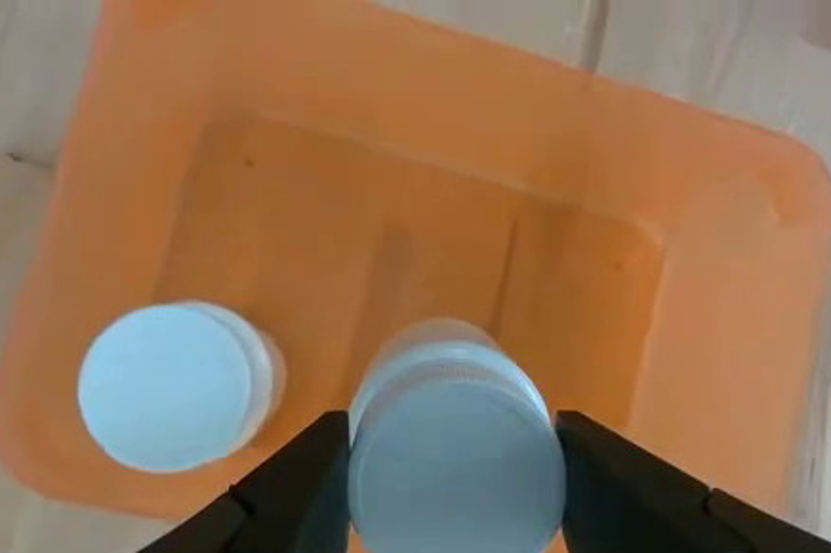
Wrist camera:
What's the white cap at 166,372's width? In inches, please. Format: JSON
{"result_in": 1.4}
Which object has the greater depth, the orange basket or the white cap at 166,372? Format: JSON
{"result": "orange basket"}
